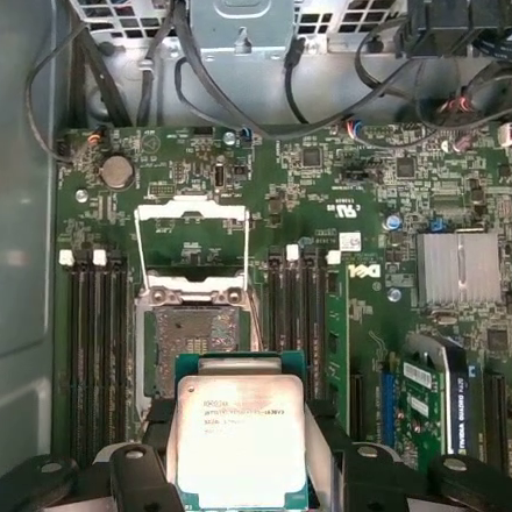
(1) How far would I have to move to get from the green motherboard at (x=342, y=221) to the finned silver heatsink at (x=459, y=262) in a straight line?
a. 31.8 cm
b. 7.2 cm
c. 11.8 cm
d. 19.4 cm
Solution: b. 7.2 cm
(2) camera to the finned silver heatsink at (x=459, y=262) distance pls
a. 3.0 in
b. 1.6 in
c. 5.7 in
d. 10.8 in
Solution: d. 10.8 in
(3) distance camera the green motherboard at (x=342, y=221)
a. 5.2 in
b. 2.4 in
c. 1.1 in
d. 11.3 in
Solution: d. 11.3 in
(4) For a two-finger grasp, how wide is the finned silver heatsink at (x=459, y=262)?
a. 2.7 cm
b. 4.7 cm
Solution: b. 4.7 cm
